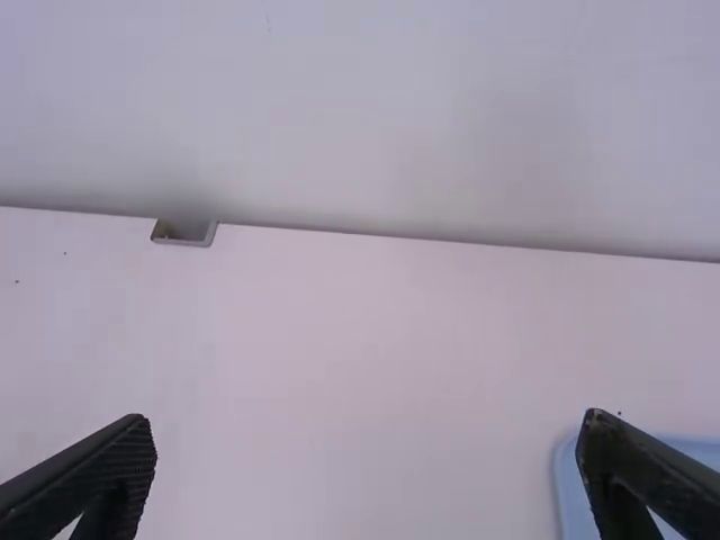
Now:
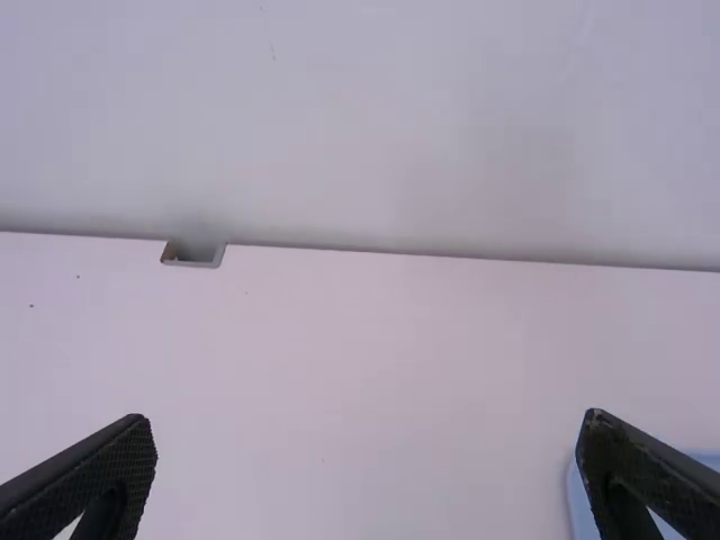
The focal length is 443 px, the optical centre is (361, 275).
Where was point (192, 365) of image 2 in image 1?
[183, 345]
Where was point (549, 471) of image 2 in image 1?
[538, 458]
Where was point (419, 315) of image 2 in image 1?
[413, 300]
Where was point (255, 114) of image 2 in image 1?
[251, 88]
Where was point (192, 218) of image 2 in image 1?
[184, 196]
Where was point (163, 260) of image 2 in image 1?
[153, 238]
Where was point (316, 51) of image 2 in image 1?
[315, 24]
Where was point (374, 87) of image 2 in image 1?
[374, 64]
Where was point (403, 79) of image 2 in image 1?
[404, 56]
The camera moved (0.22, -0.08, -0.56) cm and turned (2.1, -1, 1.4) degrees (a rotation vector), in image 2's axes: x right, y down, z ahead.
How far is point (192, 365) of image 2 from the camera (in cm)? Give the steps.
In image 1: (183, 345)
Lens distortion: small
With the camera's turn undone = (183, 345) rotated by (-2.1, 1, -1.4) degrees = (193, 365)
Parallax in x = 193 - 192 = 1 px, too small to triangulate
Estimated depth ≈ 39.3 cm
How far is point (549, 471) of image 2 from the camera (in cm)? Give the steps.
In image 1: (538, 458)
Lens distortion: small
With the camera's turn undone = (538, 458) rotated by (-2.1, 1, -1.4) degrees = (555, 474)
Parallax in x = 555 - 549 = 6 px, too small to triangulate
Estimated depth ≈ 33.7 cm
